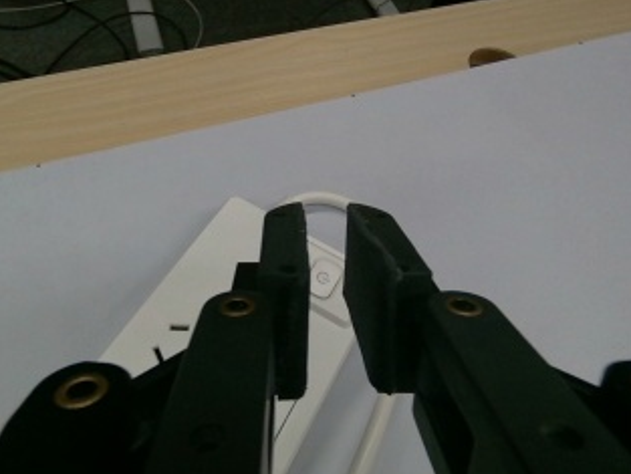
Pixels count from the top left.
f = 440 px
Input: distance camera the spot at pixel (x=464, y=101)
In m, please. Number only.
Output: 0.309
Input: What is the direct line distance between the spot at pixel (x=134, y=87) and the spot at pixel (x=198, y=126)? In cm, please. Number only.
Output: 6.0
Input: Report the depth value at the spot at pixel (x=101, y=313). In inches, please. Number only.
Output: 8.0
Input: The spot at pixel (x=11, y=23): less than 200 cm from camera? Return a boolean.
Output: true
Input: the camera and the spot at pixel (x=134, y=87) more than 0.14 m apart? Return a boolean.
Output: true
